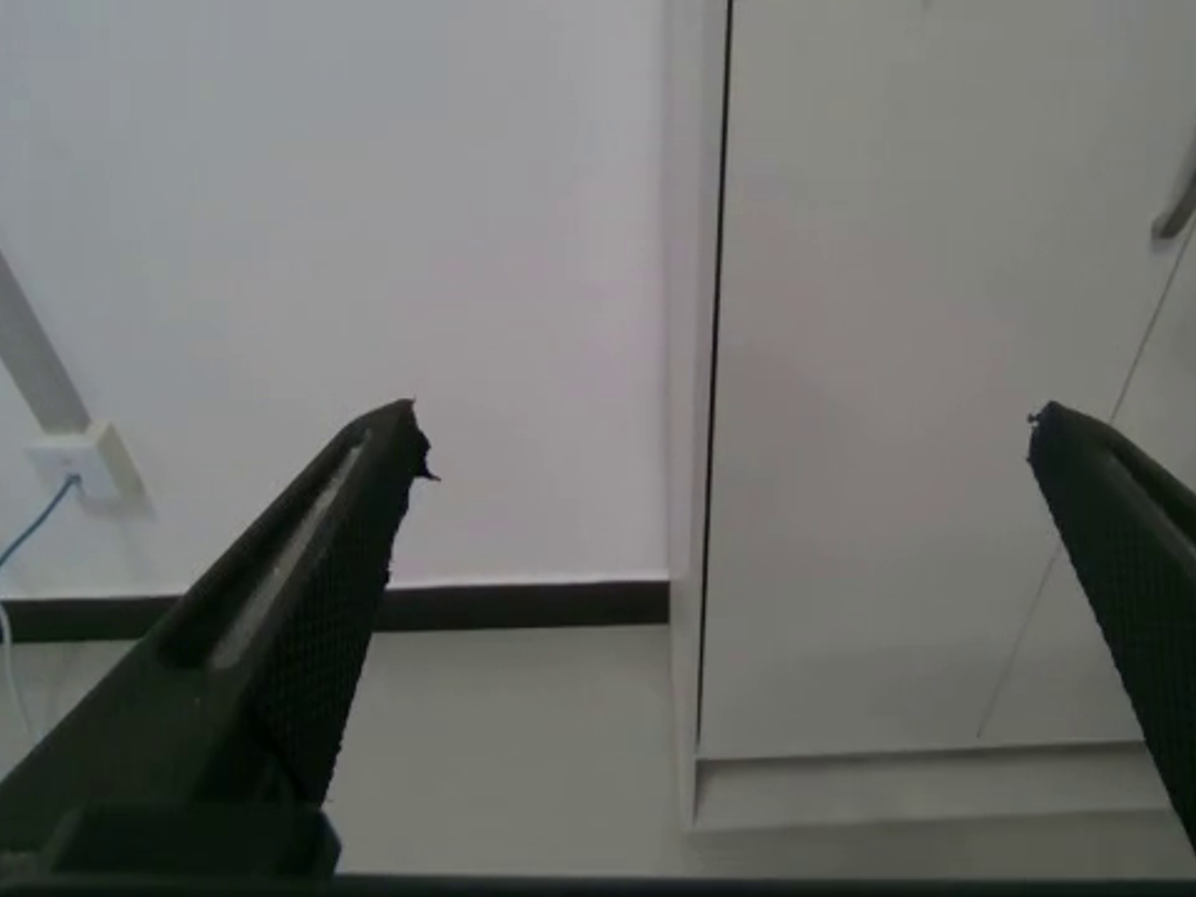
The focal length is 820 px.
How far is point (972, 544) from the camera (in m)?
0.62
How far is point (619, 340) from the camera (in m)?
0.82
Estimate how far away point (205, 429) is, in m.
0.86
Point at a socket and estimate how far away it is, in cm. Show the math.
Pixel: (88, 452)
Edges: (46, 480), (127, 456)
Size in pixels = √((127 - 46)² + (480 - 456)²) = 84 px
Physical size ≈ 8.6 cm
Depth = focal length × physical size / size in pixels = 820 × 8.6 / 84 = 84.0 cm
